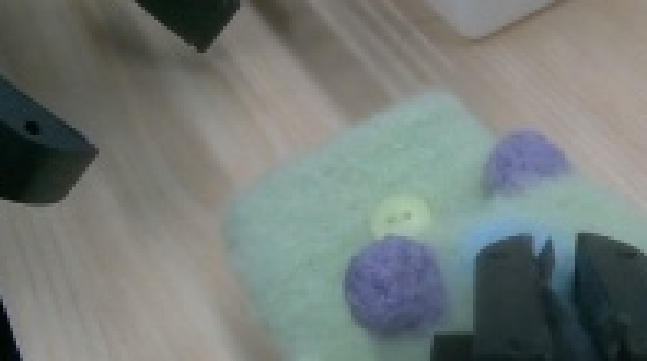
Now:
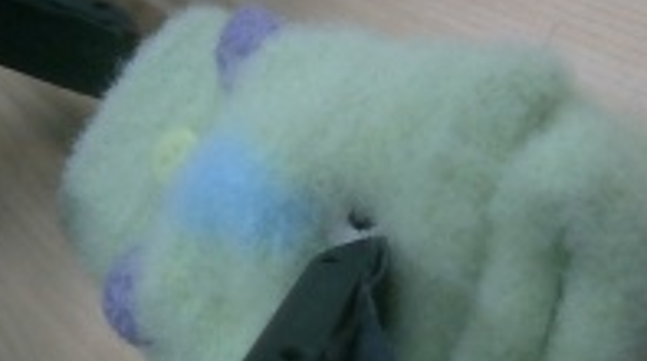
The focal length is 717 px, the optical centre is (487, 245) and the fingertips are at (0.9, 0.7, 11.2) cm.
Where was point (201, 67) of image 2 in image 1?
[444, 152]
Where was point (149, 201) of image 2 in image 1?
[350, 248]
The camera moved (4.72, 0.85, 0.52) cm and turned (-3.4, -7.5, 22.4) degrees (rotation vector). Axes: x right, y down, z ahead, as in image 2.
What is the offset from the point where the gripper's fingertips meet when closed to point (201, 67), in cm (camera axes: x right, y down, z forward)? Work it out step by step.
Match in image 1: (444, 152)
Lens distortion: small
Without the rotation = (444, 152) rotated by (3.4, 7.5, -22.4) degrees = (495, 115)
Disparity in x = 495 - 201 = 294 px
Pixels from centre = 495 - 487 = 8 px
Depth = (focal length * move right - pixels from centre * move ahead) / disparity = (717 * 4.72 - 8 * 0.52) / 294 = (3384.24 - 4.16) / 294 = 3380.08 / 294 = 11.5 cm
Right of the camera = (x - centre x) * depth / focal length = (201 - 487) * 11.5 / 717 = -4.6 cm
Down from the camera = (y - centre y) * depth / focal length = (67 - 245) * 11.5 / 717 = -2.9 cm
Offset = (right, down, depth) - fingertips = (-4.6, -2.9, 11.5) - (0.9, 0.7, 11.2) = (-5.5, -3.6, 0.3) cm
Between the fingers? no
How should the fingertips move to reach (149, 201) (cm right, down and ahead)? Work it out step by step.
Match in image 1: (350, 248)
Lens distortion: small
Without the rotation = (350, 248) rotated by (3.4, 7.5, -22.4) degrees = (446, 240)
Disparity in x = 446 - 149 = 297 px
Pixels from centre = 446 - 487 = -41 px
Depth = (focal length * move right - pixels from centre * move ahead) / disparity = (717 * 4.72 - (-41) * 0.52) / 297 = (3384.24 - (-21.32)) / 297 = 3405.56 / 297 = 11.5 cm
Right of the camera = (x - centre x) * depth / focal length = (149 - 487) * 11.5 / 717 = -5.4 cm
Down from the camera = (y - centre y) * depth / focal length = (201 - 245) * 11.5 / 717 = -0.7 cm
Offset = (right, down, depth) - fingertips = (-5.4, -0.7, 11.5) - (0.9, 0.7, 11.2) = (-6.3, -1.4, 0.3) cm
Between the fingers? no
